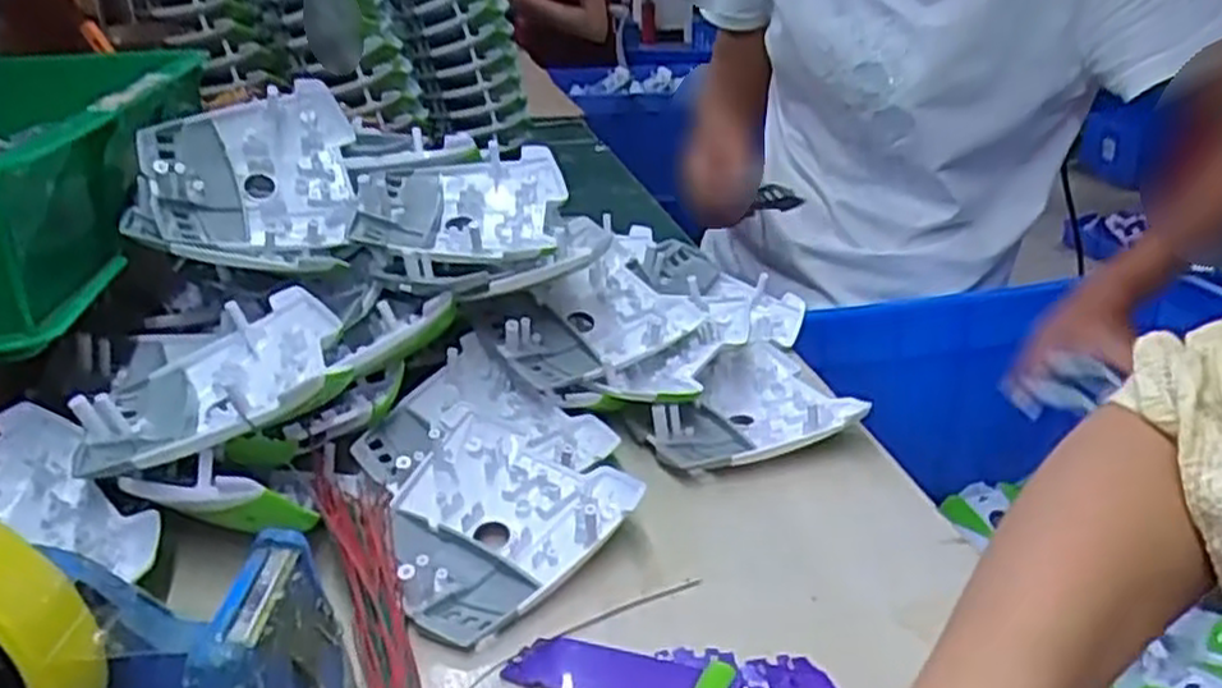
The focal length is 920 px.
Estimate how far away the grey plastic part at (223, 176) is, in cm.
49.7
